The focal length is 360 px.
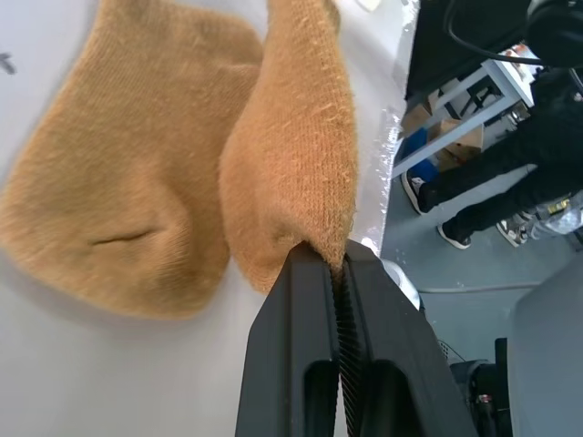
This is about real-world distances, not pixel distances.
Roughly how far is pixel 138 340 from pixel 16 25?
0.12m

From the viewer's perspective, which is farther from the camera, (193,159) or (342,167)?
(193,159)

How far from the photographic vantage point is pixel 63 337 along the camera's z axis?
93 millimetres

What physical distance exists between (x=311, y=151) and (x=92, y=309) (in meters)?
0.07

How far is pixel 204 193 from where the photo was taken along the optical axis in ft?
0.46

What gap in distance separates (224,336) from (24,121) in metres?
0.09

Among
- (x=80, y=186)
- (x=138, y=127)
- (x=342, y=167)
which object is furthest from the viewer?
(x=138, y=127)

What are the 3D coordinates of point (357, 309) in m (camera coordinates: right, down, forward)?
(0.012, 0.017, 0.067)

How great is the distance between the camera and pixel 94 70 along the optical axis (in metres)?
0.13

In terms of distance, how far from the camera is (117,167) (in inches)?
4.76

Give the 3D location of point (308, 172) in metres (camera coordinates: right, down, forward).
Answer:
(0.004, -0.011, 0.080)

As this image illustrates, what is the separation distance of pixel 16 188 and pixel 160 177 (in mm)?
42

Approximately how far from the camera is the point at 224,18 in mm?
201

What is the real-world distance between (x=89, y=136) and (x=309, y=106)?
8.2 centimetres

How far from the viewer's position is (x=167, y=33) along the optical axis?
16.7 cm

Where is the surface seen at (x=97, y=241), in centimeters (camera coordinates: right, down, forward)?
(-5.8, 0.7, 10.6)

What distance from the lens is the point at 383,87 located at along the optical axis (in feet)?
1.01

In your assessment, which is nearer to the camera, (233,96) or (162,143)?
(162,143)

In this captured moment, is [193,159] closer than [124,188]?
No

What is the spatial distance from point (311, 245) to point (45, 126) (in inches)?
3.74

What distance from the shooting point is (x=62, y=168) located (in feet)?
0.36

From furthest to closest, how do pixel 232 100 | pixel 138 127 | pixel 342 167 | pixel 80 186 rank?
pixel 232 100 → pixel 138 127 → pixel 80 186 → pixel 342 167

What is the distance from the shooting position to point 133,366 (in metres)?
0.10
